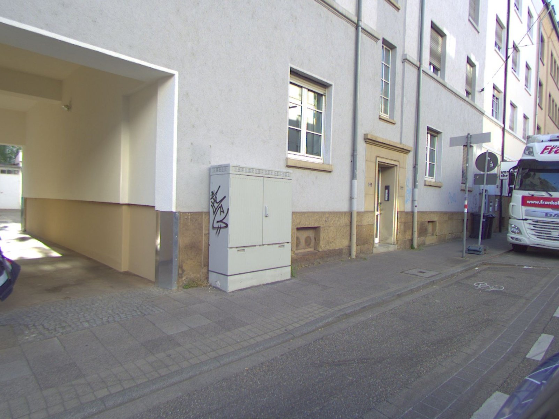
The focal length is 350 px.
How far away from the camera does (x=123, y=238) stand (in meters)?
6.17

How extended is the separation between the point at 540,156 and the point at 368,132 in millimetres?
6069

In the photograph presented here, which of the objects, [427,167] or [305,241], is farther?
[427,167]

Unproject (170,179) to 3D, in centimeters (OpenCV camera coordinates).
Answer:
(-161, -43, 505)

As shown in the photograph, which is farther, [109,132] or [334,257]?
[334,257]

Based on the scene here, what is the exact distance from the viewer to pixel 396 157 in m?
10.0

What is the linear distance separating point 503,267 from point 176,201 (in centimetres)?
773

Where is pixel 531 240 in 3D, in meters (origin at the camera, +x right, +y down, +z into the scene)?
(7.60, 0.88, 10.98)

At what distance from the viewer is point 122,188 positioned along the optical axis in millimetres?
6044

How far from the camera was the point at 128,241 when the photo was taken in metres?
6.22

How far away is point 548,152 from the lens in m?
10.9

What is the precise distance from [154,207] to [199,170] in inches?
35.3

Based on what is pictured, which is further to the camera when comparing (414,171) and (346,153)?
(414,171)

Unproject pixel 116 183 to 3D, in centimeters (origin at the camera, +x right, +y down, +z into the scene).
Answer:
(-297, -46, 615)

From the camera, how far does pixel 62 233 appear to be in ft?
29.0

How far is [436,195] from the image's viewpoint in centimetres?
1241

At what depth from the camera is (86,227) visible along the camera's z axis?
755 cm

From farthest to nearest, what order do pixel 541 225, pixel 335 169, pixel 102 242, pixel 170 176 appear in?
1. pixel 541 225
2. pixel 335 169
3. pixel 102 242
4. pixel 170 176

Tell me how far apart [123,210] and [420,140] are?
908cm

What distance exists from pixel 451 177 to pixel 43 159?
45.8ft

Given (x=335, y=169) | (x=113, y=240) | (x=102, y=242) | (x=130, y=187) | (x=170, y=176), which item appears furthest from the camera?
(x=335, y=169)

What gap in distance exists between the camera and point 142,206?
587cm

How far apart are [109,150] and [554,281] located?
30.1 feet
